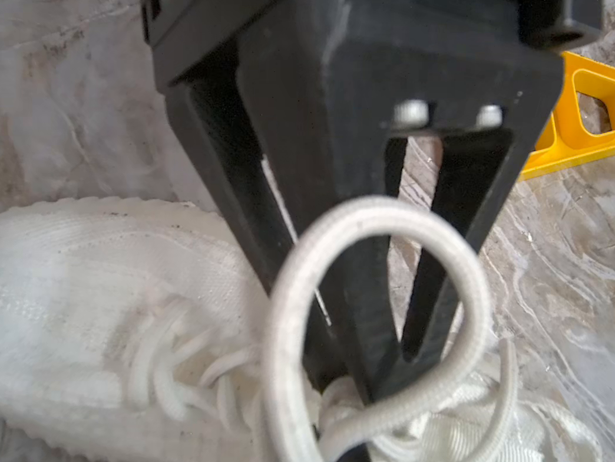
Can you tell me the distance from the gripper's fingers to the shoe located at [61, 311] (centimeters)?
about 10.3 centimeters
